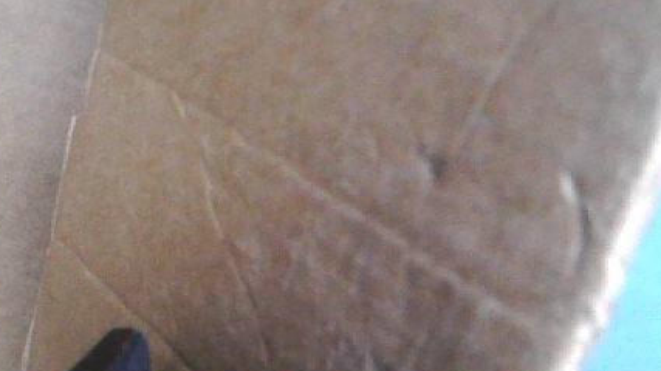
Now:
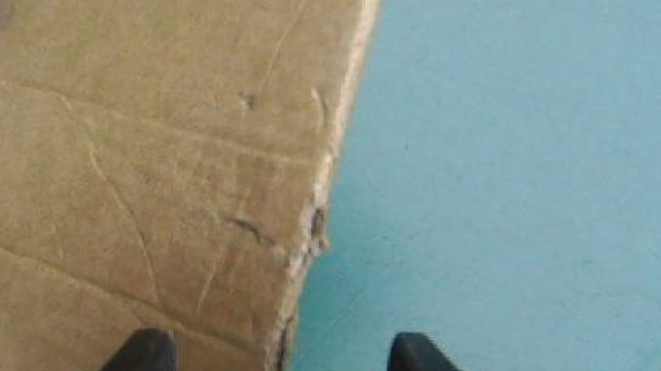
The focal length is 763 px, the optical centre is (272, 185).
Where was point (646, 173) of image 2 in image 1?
out of view
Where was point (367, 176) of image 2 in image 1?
hidden
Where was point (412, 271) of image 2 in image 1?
hidden
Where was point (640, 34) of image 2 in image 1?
out of view
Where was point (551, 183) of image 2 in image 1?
out of view
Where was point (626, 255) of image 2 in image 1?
out of view
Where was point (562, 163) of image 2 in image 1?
out of view
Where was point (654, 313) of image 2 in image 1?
out of view
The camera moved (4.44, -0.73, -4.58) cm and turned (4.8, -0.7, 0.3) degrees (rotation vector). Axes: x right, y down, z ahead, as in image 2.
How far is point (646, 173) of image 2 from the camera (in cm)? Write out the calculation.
Same point in image 1: out of view, so can't triangulate
Depth: about 24.9 cm
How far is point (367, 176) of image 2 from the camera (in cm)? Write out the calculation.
Same point in image 1: hidden, so can't triangulate
Depth: about 24.8 cm
